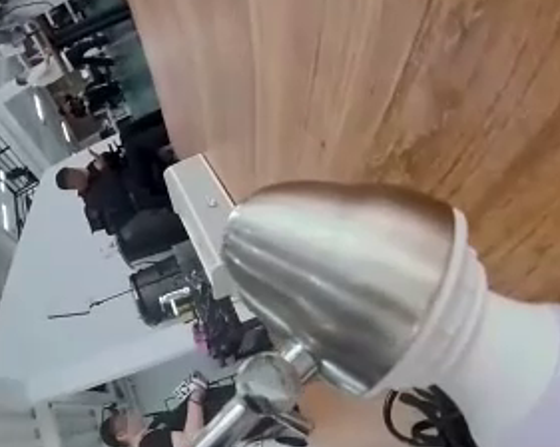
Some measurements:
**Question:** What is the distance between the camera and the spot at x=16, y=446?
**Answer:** Its depth is about 1.50 metres.

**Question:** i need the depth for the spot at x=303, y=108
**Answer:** It's roughly 0.29 metres from the lens.

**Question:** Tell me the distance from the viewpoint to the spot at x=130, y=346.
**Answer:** The camera is 2.27 metres from the spot at x=130, y=346.

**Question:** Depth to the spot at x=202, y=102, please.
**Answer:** Approximately 0.51 metres.

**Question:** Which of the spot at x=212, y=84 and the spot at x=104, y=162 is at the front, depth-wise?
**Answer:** The spot at x=212, y=84 is closer to the camera.

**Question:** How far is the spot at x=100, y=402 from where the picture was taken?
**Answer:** Somewhere near 3.40 metres.

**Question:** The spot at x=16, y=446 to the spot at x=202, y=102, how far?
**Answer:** My estimate is 3.22 metres.

